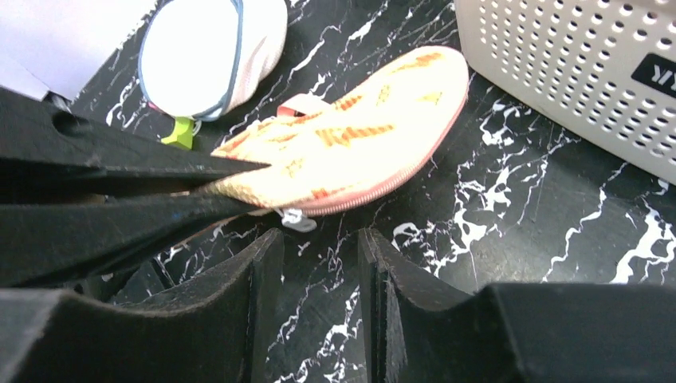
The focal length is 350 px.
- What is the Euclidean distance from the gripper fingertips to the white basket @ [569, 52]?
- 0.180 m
